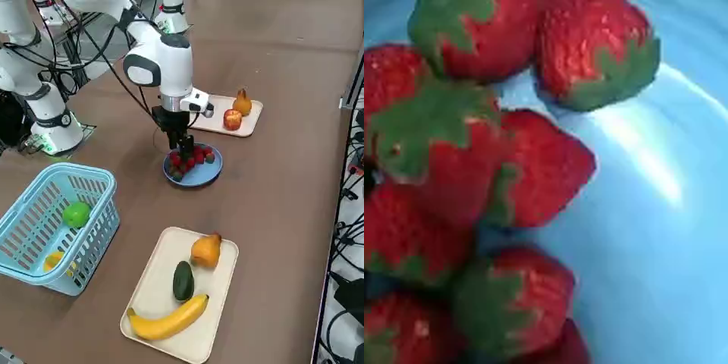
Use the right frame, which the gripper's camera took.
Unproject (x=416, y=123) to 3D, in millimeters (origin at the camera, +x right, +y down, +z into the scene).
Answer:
(-28, -13, 151)

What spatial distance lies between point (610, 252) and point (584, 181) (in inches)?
1.14

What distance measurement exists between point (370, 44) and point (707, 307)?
0.125m

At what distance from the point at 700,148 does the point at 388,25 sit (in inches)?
3.70

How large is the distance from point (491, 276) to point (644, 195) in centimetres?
5.5

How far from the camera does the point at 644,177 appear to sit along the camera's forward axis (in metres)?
0.207

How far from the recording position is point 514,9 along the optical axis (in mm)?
168

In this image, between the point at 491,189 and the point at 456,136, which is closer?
the point at 456,136

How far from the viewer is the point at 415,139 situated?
0.149 meters

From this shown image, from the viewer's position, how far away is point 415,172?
149mm

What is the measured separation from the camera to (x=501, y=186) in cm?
17.3

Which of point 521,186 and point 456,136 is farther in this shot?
point 521,186

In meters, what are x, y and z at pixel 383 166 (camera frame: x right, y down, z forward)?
(-0.036, -0.003, 0.151)

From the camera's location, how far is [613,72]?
0.175m

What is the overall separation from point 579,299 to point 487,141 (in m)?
0.076

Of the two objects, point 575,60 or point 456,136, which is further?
point 575,60

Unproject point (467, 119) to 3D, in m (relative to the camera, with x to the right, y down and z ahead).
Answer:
(-0.017, -0.013, 0.151)

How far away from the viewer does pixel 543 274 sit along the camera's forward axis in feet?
0.585

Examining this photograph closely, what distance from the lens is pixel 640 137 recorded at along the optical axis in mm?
205

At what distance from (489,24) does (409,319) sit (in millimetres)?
79

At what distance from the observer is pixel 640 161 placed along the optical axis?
20.6cm
